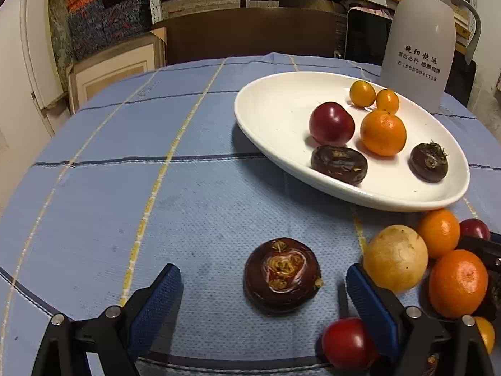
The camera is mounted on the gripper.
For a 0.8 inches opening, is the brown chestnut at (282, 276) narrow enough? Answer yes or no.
No
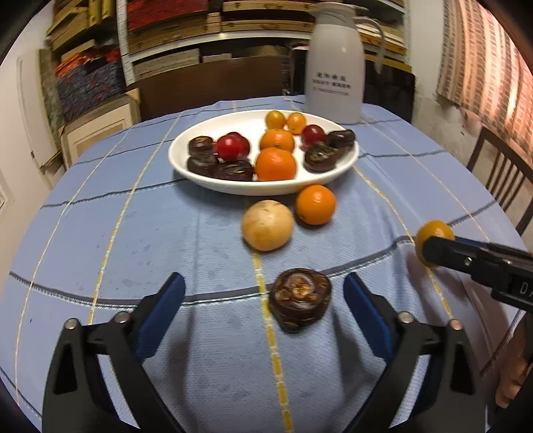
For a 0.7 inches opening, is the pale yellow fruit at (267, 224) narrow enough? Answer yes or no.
No
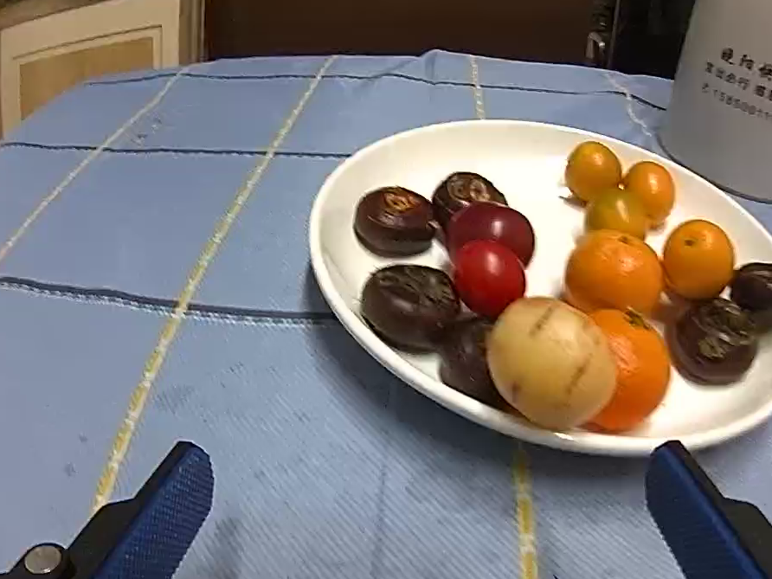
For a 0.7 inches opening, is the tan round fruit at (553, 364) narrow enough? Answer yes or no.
No
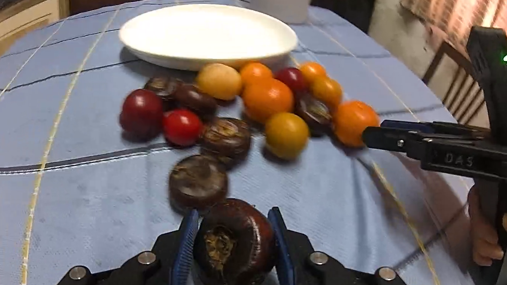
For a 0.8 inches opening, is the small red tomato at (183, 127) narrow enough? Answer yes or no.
No
